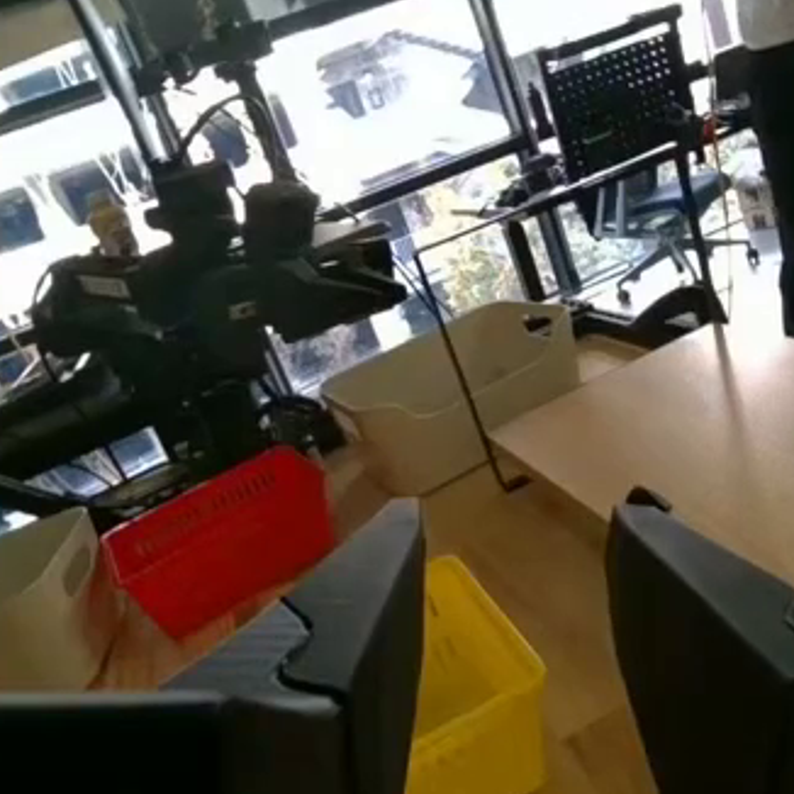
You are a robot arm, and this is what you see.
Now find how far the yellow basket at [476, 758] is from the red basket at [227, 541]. 282 mm
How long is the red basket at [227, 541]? 141 mm
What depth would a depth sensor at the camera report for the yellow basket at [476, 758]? 293 mm
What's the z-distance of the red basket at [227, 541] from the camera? 525 mm
